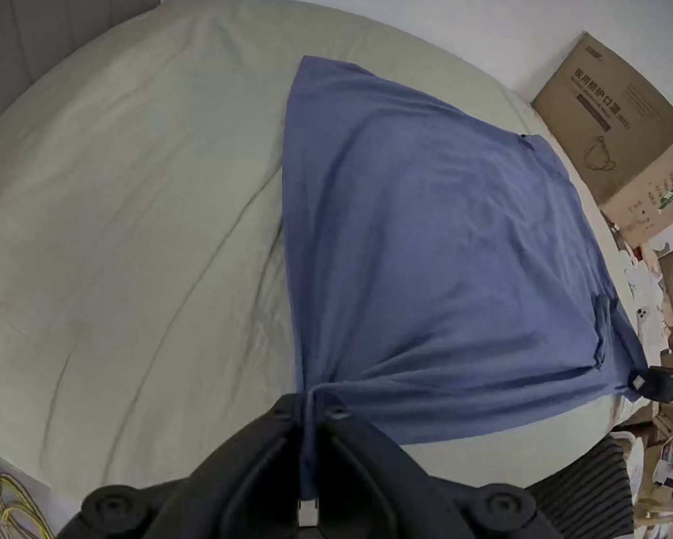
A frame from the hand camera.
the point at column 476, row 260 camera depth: 25 cm.
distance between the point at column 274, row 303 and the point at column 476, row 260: 20 cm.
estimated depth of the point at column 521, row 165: 38 cm.
